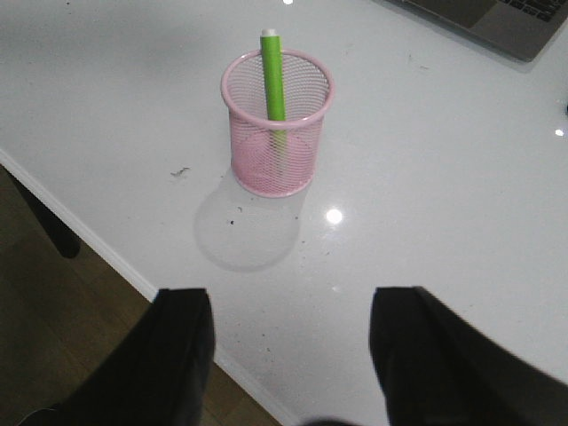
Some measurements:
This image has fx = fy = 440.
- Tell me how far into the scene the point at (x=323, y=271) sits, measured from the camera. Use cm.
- 36.9 cm
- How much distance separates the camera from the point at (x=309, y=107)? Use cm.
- 37.6 cm
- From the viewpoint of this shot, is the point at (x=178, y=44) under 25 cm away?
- no
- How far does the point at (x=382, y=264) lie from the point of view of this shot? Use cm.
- 37.5 cm
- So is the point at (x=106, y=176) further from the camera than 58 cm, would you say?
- no
